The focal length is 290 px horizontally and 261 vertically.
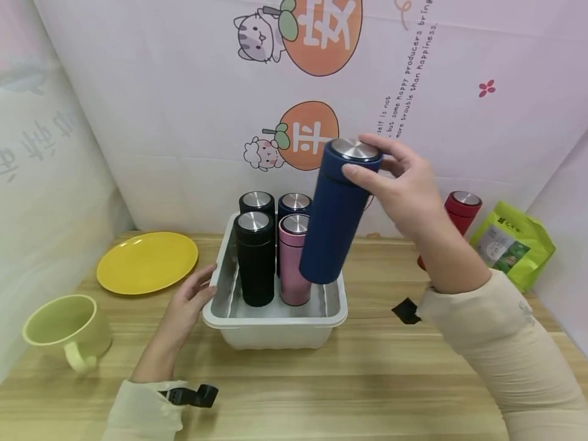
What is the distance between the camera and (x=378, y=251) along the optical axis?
75.6 cm

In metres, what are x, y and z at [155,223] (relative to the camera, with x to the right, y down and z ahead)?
(-0.353, 0.009, 0.774)

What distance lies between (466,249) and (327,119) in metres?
0.407

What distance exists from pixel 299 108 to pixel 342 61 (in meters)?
0.116

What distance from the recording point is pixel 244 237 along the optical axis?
19.25 inches

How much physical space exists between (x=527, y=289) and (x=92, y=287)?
0.956 meters

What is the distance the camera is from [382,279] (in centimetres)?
68.4

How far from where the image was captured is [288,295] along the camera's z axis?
589 mm

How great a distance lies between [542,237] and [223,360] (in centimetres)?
65.3

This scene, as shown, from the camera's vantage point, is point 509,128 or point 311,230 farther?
point 509,128

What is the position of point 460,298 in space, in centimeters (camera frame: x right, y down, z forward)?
(15.6, 8.1, 26.3)

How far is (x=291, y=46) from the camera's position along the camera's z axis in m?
0.481

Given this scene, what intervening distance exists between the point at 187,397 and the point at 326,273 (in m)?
0.247

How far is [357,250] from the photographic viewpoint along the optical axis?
0.765 m

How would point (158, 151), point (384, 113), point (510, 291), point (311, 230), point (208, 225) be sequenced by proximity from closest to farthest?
point (510, 291) → point (311, 230) → point (384, 113) → point (158, 151) → point (208, 225)

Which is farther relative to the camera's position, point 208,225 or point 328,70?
point 208,225

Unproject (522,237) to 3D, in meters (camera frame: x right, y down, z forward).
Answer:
(0.481, 0.040, 0.583)

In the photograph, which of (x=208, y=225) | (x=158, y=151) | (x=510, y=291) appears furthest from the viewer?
(x=208, y=225)

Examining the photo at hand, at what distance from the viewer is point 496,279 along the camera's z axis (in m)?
0.260

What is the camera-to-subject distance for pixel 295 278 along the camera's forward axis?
0.561 metres

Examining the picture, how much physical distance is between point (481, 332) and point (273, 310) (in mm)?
395

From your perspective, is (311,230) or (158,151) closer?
(311,230)

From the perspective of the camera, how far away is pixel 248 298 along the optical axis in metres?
0.590
